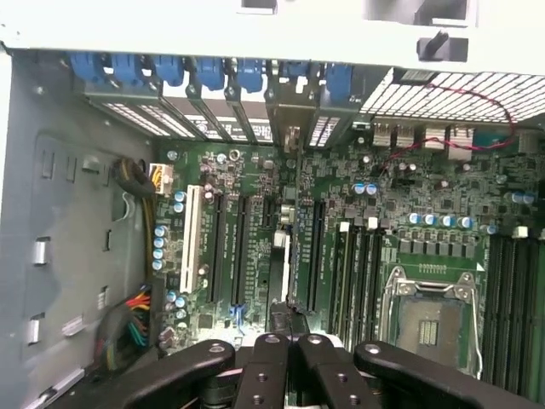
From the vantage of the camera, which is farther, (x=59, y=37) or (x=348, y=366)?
(x=59, y=37)

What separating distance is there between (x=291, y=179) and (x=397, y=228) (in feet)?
0.311

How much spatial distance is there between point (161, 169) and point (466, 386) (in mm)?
235

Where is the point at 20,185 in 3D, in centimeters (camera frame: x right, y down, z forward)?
(-11.2, -1.0, 14.7)

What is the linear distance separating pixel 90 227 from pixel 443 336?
273 mm

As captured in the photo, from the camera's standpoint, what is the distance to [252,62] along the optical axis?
15.3 cm

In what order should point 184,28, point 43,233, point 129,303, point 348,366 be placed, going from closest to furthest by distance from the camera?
point 348,366
point 184,28
point 43,233
point 129,303

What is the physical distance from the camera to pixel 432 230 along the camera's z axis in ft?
0.887

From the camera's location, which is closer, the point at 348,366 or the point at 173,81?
the point at 348,366

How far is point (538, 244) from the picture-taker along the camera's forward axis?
26.3 centimetres

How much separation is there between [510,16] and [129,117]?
0.329m

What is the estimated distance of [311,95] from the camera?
16.7cm

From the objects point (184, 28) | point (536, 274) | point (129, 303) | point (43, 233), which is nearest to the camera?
point (184, 28)

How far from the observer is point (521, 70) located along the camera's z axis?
124 millimetres

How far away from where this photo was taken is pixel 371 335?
0.270 meters

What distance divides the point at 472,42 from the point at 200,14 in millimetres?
104

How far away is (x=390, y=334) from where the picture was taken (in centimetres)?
27.0

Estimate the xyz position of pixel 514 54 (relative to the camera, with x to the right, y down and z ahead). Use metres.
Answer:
(0.091, -0.057, 0.124)

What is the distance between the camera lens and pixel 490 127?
243mm

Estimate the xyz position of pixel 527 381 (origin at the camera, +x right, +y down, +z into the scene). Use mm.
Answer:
(203, 137, 263)

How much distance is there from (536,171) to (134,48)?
0.994ft

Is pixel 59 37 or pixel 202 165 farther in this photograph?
pixel 202 165

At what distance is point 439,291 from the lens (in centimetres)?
26.8
